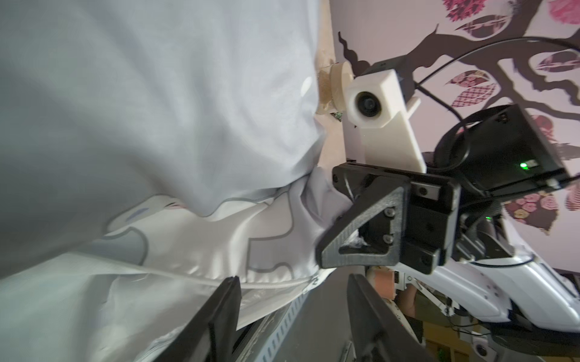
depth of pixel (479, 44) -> 472 mm
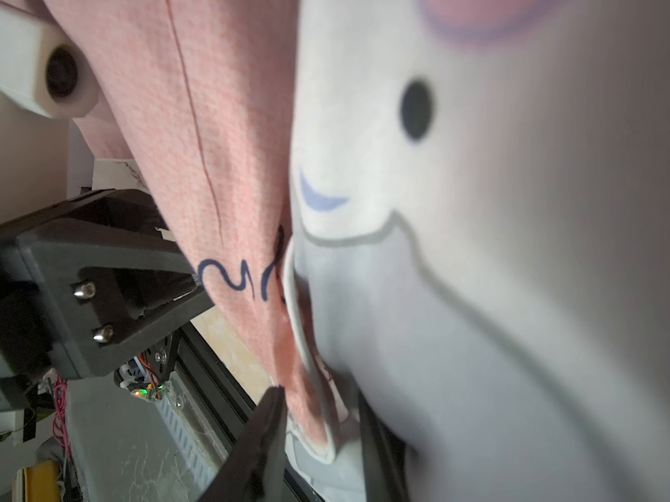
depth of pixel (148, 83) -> 74 mm
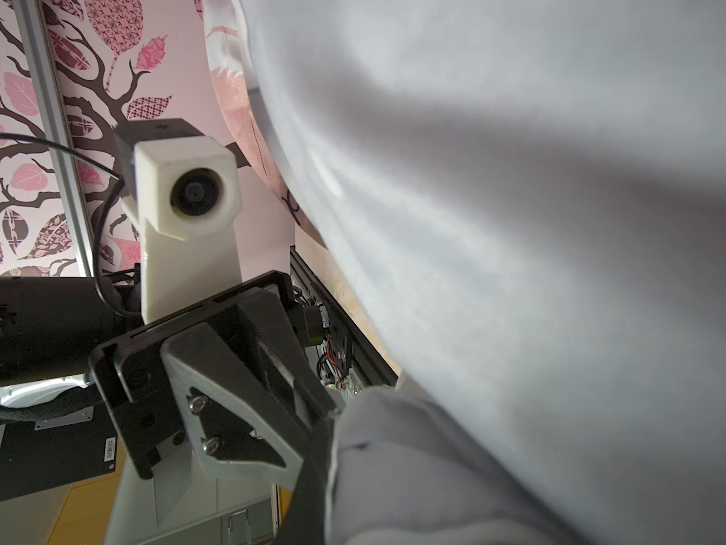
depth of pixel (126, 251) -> 610 mm
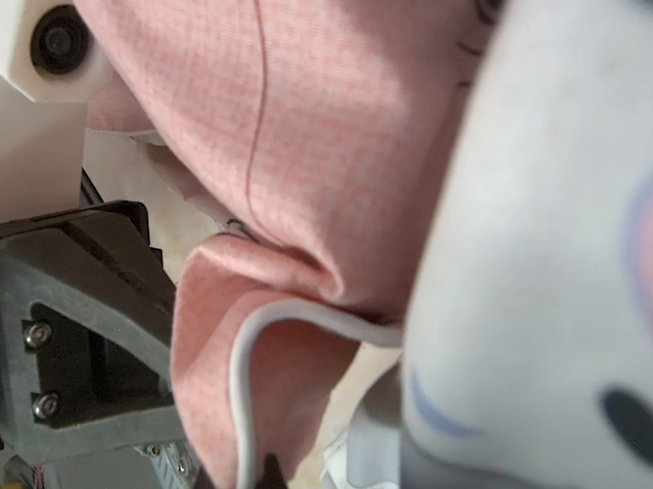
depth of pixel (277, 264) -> 85 mm
